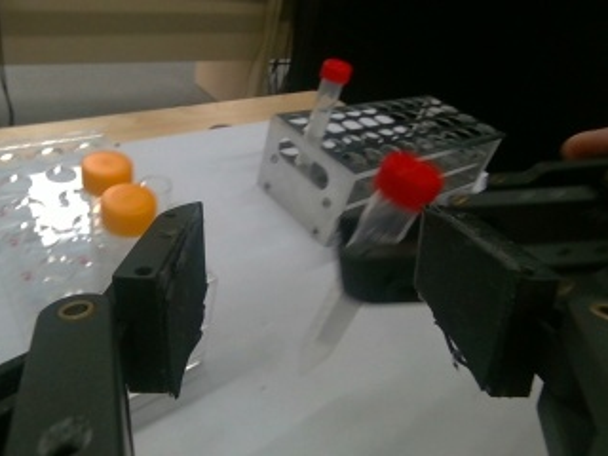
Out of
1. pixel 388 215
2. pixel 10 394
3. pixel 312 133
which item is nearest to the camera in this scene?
pixel 10 394

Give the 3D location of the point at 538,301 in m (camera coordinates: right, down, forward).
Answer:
(0.039, 0.012, 0.072)

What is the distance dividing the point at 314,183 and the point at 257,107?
0.299 m

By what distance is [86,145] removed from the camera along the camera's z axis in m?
0.257

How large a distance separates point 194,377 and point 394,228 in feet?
0.499

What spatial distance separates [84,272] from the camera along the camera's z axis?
182 mm

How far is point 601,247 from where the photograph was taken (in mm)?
143

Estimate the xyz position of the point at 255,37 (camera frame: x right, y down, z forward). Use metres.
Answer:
(-0.208, -0.810, 1.727)

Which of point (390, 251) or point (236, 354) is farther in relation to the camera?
point (236, 354)

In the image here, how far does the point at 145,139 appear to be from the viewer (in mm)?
453

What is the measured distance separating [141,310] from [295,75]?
5.270 feet

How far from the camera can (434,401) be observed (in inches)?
10.31

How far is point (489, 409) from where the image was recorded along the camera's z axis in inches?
10.55

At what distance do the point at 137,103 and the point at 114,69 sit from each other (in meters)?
0.454

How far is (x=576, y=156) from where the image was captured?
0.609 ft

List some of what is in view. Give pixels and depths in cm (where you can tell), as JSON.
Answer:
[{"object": "metal rack", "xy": [380, 143], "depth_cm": 36.2}, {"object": "red-capped tube", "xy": [394, 194], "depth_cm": 14.0}, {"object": "clear plastic rack", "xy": [48, 219]}]

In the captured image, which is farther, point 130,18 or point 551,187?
point 130,18

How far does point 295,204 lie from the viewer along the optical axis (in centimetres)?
36.5
